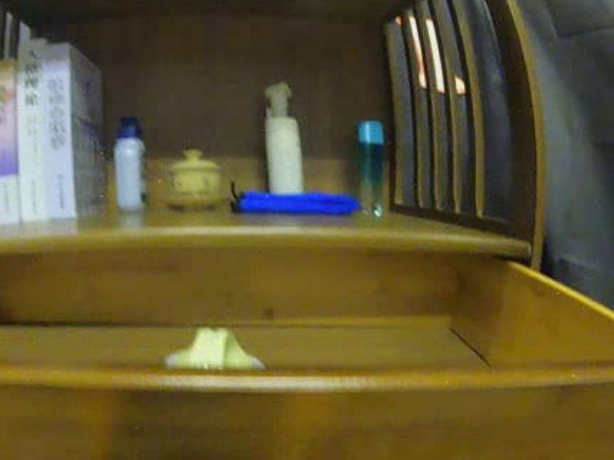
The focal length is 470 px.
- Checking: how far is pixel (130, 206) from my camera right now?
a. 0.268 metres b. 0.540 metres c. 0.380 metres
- b
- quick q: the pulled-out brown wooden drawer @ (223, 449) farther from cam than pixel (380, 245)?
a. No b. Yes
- a
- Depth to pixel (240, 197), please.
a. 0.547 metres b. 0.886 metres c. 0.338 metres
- a
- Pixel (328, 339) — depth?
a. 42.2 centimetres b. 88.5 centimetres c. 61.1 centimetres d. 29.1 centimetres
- a
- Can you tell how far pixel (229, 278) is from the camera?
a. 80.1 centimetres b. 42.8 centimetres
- b
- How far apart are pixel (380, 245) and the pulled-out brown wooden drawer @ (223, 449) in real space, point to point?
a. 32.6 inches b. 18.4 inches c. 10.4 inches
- c
